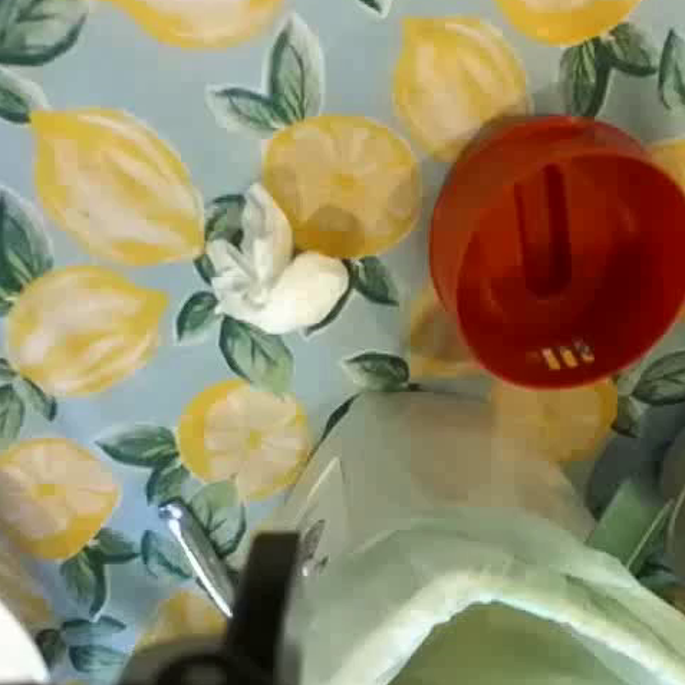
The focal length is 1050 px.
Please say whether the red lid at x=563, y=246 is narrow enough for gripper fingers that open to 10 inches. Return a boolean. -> True
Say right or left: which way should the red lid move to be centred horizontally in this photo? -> Left.
